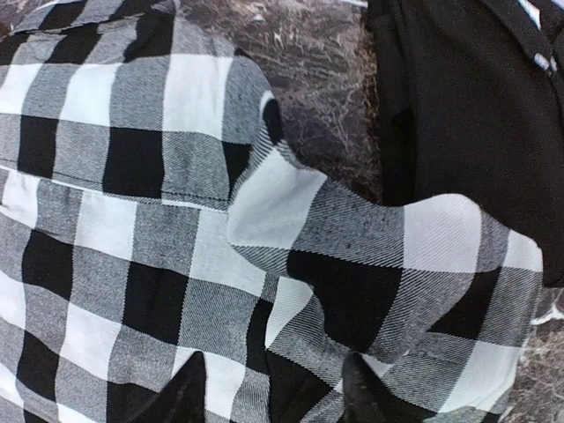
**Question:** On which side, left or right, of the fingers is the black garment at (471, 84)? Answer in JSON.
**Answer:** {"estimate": "right"}

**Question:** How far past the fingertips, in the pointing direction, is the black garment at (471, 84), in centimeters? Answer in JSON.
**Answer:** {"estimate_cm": 8.0}

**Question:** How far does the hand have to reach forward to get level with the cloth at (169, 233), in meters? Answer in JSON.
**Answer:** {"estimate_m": 0.071}

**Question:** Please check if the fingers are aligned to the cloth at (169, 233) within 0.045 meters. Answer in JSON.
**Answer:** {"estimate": false}

